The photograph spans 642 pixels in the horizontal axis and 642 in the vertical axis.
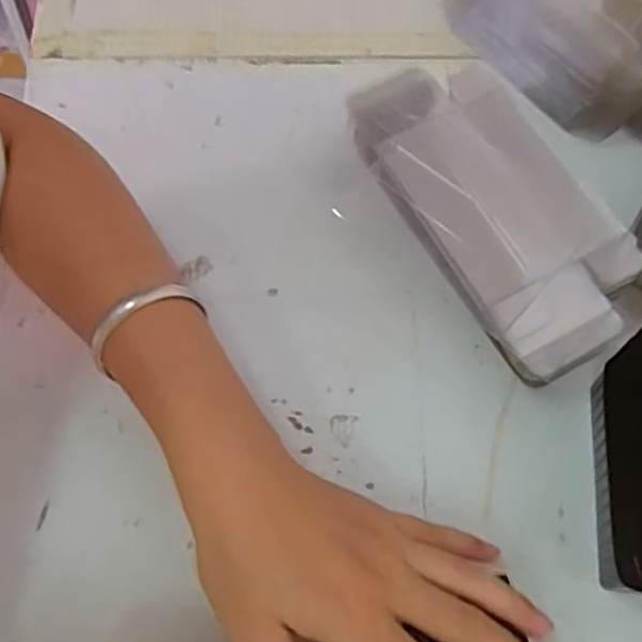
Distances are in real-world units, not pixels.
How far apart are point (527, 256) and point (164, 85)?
0.270 meters

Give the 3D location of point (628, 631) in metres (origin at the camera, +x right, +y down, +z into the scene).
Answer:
(0.146, 0.147, 0.308)

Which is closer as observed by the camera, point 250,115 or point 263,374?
point 263,374

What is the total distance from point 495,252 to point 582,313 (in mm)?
55

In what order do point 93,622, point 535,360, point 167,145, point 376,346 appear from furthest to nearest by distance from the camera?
point 167,145, point 376,346, point 535,360, point 93,622

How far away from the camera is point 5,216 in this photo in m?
0.329

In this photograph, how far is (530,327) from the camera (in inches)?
13.42

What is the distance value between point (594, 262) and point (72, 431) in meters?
0.282

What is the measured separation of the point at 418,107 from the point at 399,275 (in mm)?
101

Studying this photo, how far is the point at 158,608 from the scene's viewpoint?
0.305 meters

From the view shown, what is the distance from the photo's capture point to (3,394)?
354mm

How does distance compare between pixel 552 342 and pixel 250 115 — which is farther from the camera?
pixel 250 115

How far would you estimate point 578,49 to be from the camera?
0.448 metres

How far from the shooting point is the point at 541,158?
0.374 metres

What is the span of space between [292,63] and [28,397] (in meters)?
0.283

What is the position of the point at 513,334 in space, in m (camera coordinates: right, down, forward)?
(0.099, 0.007, 0.340)

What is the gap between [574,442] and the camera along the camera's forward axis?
0.352 m

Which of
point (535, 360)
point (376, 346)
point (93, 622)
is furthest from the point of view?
point (376, 346)

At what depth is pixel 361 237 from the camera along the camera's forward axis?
40.3 centimetres

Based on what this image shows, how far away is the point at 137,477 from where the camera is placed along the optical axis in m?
0.334

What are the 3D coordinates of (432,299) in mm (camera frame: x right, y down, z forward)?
(65, -12, 387)

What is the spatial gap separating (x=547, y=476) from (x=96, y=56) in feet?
1.304
